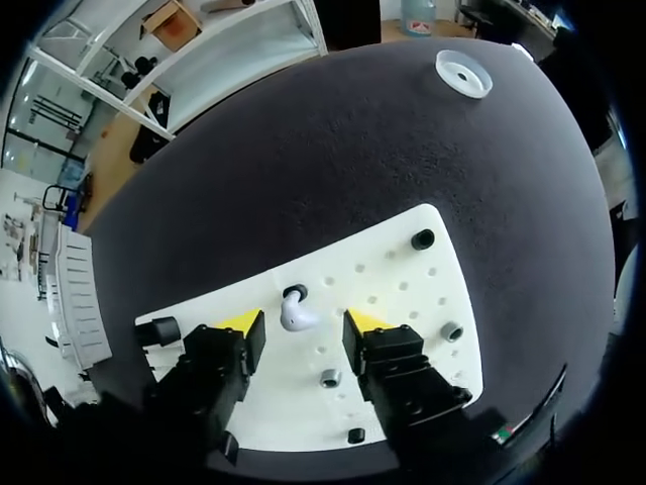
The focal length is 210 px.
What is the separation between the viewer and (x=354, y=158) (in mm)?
140

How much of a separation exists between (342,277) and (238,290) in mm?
72

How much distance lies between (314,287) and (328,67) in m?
0.195

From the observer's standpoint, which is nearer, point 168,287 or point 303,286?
point 303,286

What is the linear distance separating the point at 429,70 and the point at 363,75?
7.0cm

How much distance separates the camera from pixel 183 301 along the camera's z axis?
0.514 feet

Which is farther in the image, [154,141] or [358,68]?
[154,141]

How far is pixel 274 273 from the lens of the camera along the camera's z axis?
13.5cm

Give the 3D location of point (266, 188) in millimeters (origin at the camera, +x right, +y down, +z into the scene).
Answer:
(-32, -35, 151)

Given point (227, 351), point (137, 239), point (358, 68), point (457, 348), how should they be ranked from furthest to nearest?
point (137, 239) → point (358, 68) → point (457, 348) → point (227, 351)

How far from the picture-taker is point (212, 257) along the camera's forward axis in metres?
0.154

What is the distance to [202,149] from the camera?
17.3 cm

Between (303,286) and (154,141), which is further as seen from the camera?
(154,141)

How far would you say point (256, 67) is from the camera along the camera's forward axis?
95.6cm

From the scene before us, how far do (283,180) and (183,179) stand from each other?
0.106m

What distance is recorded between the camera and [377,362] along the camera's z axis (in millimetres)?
69

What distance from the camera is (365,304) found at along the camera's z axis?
12.0 cm

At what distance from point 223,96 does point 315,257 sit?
1340 mm

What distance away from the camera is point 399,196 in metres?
0.130

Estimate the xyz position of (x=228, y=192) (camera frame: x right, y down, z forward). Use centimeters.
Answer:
(-6.5, -3.4, 15.8)

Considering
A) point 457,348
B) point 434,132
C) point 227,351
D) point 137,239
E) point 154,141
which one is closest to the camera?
point 227,351

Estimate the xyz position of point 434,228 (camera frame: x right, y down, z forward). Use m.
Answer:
(0.077, -0.004, 0.117)

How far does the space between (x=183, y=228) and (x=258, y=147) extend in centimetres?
9.7
